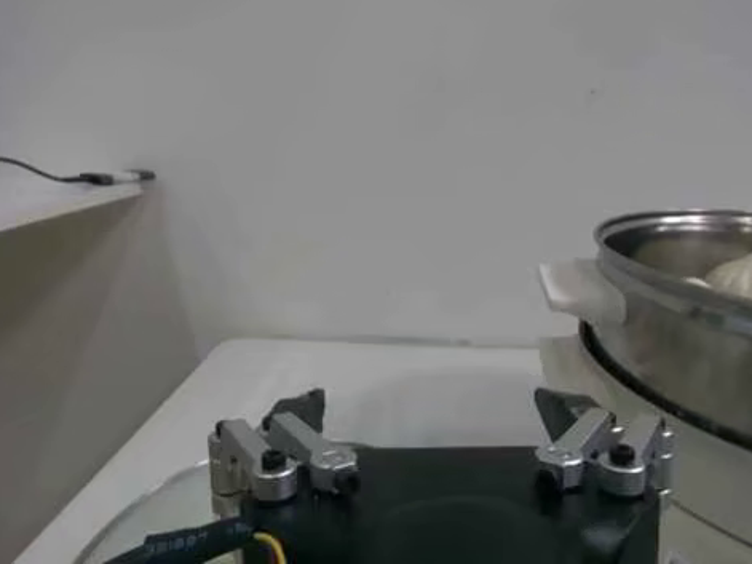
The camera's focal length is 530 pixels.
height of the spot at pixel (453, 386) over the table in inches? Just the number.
0.0
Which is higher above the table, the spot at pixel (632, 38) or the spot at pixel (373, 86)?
spot at pixel (632, 38)
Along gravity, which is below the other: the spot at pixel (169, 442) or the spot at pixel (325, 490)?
spot at pixel (169, 442)
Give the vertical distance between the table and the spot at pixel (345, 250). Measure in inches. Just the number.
4.9
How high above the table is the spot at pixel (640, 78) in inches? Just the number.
13.4
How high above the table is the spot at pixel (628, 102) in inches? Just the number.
12.4
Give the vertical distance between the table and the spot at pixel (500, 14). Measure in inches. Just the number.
16.0
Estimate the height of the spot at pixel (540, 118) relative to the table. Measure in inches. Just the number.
11.6
